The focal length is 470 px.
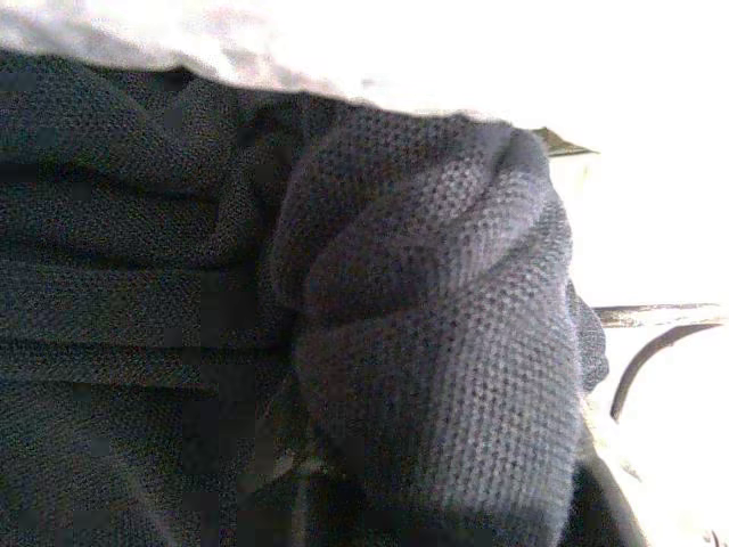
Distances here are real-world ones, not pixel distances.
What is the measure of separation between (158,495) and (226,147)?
0.200 feet

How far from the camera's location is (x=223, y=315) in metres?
0.077

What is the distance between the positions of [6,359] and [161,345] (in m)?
0.022

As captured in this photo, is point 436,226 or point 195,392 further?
point 195,392

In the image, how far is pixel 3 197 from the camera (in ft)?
0.230

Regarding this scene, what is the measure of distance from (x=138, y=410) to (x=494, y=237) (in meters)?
0.068

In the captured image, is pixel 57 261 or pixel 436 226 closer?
pixel 436 226

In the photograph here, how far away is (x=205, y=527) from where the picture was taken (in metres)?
0.082

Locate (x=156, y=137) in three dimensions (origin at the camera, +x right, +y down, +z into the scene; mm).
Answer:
(-32, -20, 69)

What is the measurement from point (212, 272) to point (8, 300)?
0.029m

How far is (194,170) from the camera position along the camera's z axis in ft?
0.242

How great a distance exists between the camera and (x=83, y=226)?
0.072 m

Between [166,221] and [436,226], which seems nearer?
[436,226]

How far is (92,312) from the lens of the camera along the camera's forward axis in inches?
2.79

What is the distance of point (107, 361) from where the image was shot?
0.073m

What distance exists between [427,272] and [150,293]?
4.7 cm

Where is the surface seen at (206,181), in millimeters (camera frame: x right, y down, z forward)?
(-27, -15, 76)

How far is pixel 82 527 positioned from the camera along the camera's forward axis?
0.259 ft

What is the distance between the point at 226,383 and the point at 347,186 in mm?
44

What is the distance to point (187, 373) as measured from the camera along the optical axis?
0.252ft

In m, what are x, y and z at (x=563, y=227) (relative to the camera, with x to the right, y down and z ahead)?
(0.025, -0.006, 0.059)
